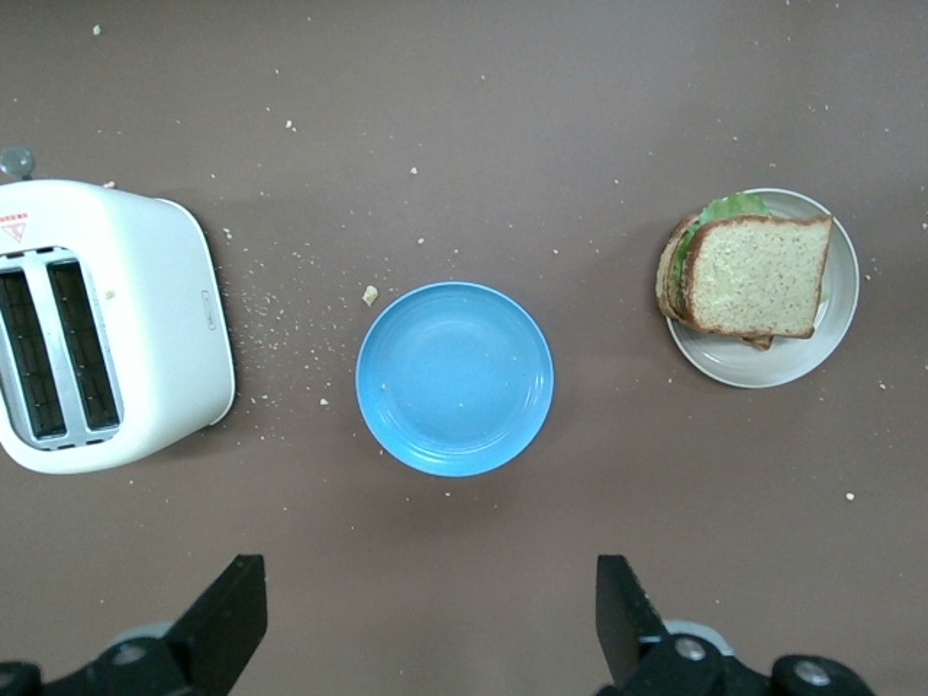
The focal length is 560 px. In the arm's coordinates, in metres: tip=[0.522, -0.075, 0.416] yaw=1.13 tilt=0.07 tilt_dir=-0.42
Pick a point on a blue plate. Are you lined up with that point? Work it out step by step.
Blue plate: pixel (454, 377)
Spot straight below the gripper: (458, 352)
Gap right in the picture ≈ -0.005 m
Gap up in the picture ≈ -0.027 m
Picture right, in the arm's axes = (cos(yaw), sin(yaw)) = (cos(1.13), sin(1.13)) = (0.427, 0.904)
Picture up, in the arm's axes = (-sin(yaw), cos(yaw)) = (-0.904, 0.427)
Move = gap right · picture right + gap up · picture up = -0.005 · (0.427, 0.904) + (-0.027) · (-0.904, 0.427) = (0.022, -0.016) m
New position = tip + move = (0.522, -0.075) + (0.022, -0.016) = (0.544, -0.091) m
Distance to move = √(0.022² + (-0.016)²) = 0.027 m
Lined up (within 0.02 m)? 0.027 ≥ 0.02, so no
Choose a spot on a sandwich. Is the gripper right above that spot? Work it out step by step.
Sandwich: pixel (757, 273)
Spot straight below the gripper: (458, 352)
Gap right in the picture ≈ 0.269 m
Gap up in the picture ≈ 0.077 m
Picture right, in the arm's axes = (cos(yaw), sin(yaw)) = (cos(1.13), sin(1.13)) = (0.427, 0.904)
Picture up, in the arm's axes = (-sin(yaw), cos(yaw)) = (-0.904, 0.427)
Move = gap right · picture right + gap up · picture up = 0.269 · (0.427, 0.904) + 0.077 · (-0.904, 0.427) = (0.045, 0.276) m
New position = tip + move = (0.522, -0.075) + (0.045, 0.276) = (0.567, 0.201) m
Distance to move = √(0.045² + 0.276²) = 0.280 m
Lined up (within 0.02 m)? 0.280 ≥ 0.02, so no
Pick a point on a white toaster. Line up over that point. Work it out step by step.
White toaster: pixel (102, 326)
Spot straight below the gripper: (458, 352)
Gap right in the picture ≈ -0.259 m
Gap up in the picture ≈ 0.048 m
Picture right, in the arm's axes = (cos(yaw), sin(yaw)) = (cos(1.13), sin(1.13)) = (0.427, 0.904)
Picture up, in the arm's axes = (-sin(yaw), cos(yaw)) = (-0.904, 0.427)
Move = gap right · picture right + gap up · picture up = -0.259 · (0.427, 0.904) + 0.048 · (-0.904, 0.427) = (-0.154, -0.214) m
New position = tip + move = (0.522, -0.075) + (-0.154, -0.214) = (0.368, -0.289) m
Distance to move = √((-0.154)² + (-0.214)²) = 0.264 m
Lined up to begin with (within 0.02 m)? 0.264 ≥ 0.02, so no
